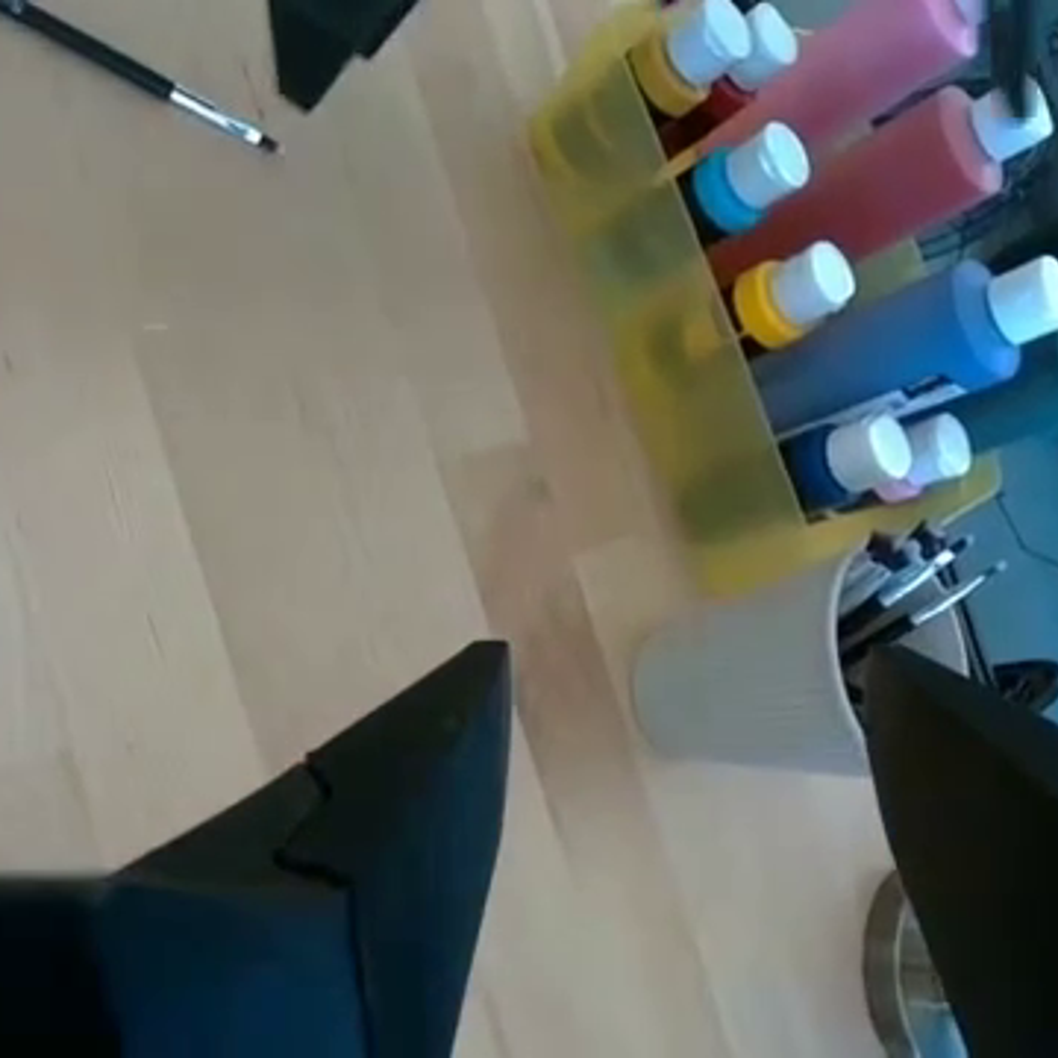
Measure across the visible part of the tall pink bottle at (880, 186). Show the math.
Physical size ≈ 4.7 cm
Edge pixels: (855, 145), (910, 236)
Apparent size = √((910 - 855)² + (236 - 145)²) = 106 px
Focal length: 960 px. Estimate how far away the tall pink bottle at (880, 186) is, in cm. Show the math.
Distance from the camera = focal length · physical size / apparent size = 960 · 4.7 / 106 = 42.6 cm
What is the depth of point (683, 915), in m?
0.38
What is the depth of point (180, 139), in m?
0.31
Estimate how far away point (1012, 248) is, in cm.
274.1
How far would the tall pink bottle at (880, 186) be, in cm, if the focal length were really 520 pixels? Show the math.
Distance from the camera = focal length · physical size / apparent size = 520 · 4.7 / 106 = 23.1 cm
